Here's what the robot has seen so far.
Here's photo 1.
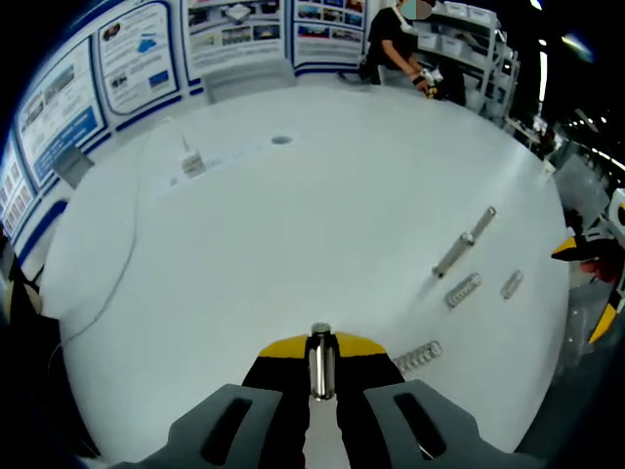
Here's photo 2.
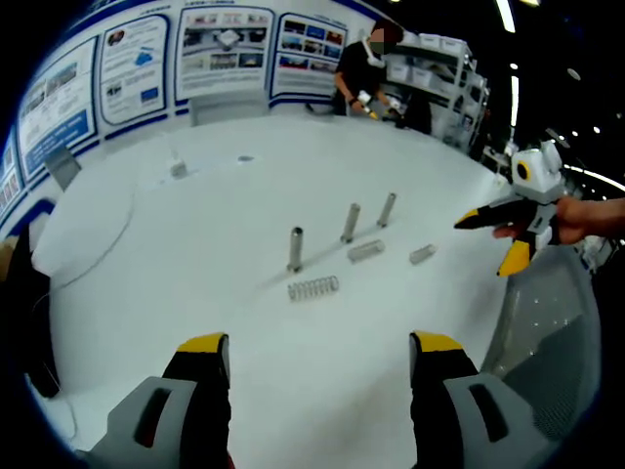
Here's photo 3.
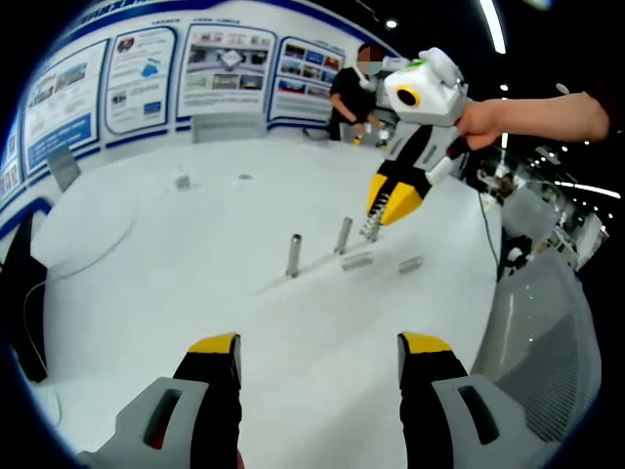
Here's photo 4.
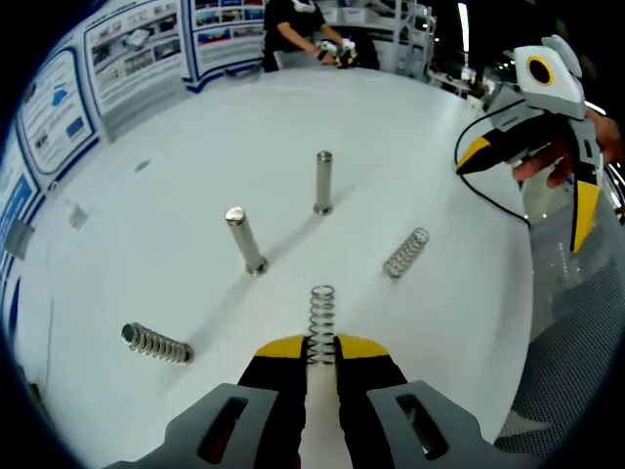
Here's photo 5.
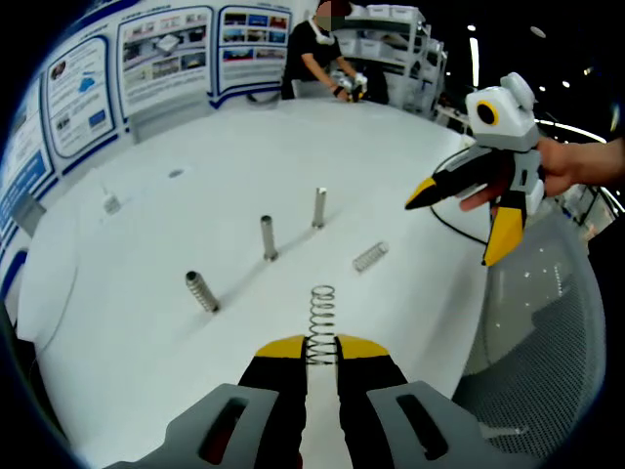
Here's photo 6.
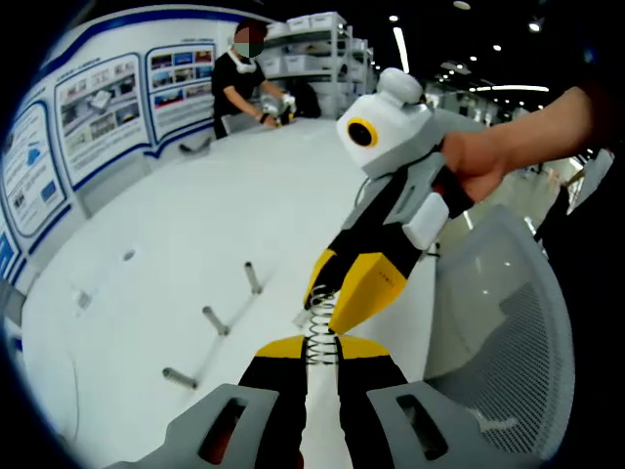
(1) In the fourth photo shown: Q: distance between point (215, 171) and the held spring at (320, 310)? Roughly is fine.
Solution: 0.21 meters
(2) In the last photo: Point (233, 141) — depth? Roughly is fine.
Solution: 1.01 meters
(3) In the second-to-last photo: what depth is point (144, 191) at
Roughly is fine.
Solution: 0.32 meters
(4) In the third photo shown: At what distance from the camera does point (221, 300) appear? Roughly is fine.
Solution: 0.20 meters
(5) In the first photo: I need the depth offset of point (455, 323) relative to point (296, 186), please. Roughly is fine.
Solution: -0.11 meters
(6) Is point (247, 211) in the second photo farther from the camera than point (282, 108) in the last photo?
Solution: nope
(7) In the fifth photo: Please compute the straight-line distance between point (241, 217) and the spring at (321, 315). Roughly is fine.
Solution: 0.18 meters
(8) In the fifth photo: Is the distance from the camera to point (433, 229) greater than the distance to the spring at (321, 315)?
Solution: yep
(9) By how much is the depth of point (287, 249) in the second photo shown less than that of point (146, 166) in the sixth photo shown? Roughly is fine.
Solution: 0.48 meters
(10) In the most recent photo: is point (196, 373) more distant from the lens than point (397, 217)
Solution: yep
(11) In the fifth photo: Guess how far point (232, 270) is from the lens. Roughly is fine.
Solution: 0.22 meters
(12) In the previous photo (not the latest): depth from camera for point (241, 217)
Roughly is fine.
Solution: 0.28 meters
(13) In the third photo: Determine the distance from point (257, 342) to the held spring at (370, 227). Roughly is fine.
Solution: 0.16 meters
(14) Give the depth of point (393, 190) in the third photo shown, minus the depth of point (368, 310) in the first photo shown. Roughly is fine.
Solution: 0.04 meters
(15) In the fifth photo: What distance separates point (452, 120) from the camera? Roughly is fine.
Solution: 3.81 meters
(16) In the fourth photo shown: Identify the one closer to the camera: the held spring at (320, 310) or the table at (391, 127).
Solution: the held spring
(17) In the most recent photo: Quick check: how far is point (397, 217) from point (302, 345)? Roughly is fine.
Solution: 0.09 meters
